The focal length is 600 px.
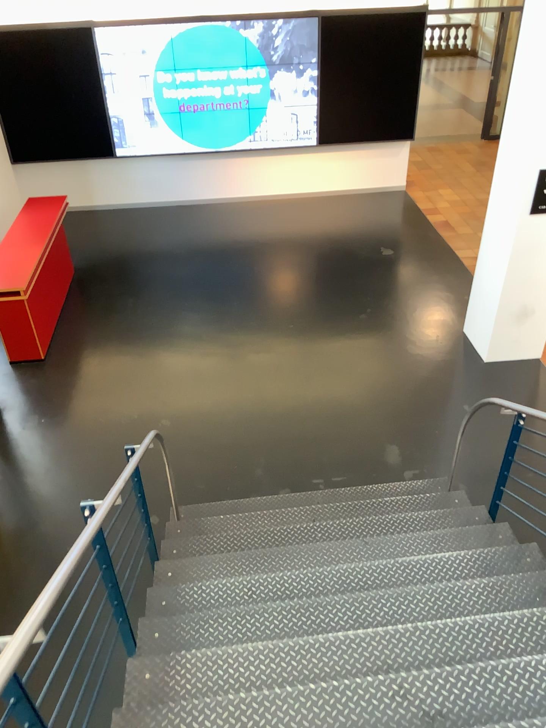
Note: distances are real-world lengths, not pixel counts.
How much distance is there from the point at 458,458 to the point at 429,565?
4.01ft

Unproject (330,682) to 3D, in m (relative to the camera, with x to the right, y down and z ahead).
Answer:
(0.22, 1.26, 2.32)

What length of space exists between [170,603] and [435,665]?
1340mm

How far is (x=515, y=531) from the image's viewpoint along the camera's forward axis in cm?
358

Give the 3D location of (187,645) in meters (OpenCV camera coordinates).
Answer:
(-0.37, 1.28, 2.67)

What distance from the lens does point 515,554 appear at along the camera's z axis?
10.8 feet

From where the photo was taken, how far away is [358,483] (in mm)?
4949

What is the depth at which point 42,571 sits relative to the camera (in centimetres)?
448

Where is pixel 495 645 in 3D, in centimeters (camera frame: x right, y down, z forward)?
(93, 121, 252)

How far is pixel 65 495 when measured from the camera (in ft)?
16.0

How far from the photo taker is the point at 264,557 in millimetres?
3570

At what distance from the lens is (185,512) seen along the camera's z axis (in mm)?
4605

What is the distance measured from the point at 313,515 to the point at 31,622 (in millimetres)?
2927

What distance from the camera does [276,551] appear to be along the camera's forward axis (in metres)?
3.64

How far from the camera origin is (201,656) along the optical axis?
8.41 ft
